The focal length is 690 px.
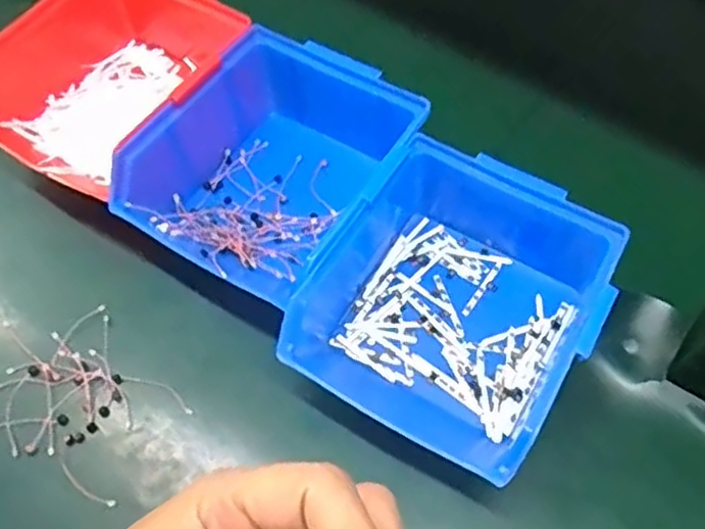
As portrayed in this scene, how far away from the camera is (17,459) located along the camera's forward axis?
13.67 inches

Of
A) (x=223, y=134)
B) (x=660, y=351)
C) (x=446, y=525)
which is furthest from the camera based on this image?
(x=223, y=134)

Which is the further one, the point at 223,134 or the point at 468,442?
the point at 223,134

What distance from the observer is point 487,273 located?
0.39 metres

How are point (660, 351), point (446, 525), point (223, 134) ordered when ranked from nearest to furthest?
1. point (446, 525)
2. point (660, 351)
3. point (223, 134)

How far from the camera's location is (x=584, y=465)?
342mm

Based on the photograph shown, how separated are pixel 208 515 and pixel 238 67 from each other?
0.27 m

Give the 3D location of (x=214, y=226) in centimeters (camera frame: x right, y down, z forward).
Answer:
(-7.8, -2.2, 39.8)

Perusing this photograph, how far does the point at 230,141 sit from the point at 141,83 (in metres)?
0.08

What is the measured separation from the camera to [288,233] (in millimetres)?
402

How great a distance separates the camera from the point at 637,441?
1.132 feet

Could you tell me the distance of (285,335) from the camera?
326 millimetres

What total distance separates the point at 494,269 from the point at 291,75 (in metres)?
0.17

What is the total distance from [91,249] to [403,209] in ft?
0.59

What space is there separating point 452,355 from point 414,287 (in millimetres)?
45

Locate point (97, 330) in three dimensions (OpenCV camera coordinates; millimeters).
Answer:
(-136, 35, 378)

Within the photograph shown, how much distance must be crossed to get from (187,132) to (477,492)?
248mm

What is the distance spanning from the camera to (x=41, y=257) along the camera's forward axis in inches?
16.08

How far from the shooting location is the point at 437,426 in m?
0.35

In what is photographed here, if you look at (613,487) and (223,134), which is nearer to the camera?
(613,487)

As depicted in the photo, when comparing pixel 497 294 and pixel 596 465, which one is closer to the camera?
pixel 596 465

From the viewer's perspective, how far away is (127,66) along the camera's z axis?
1.565ft

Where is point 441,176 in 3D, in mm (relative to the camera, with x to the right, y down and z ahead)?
(52, -51, 400)
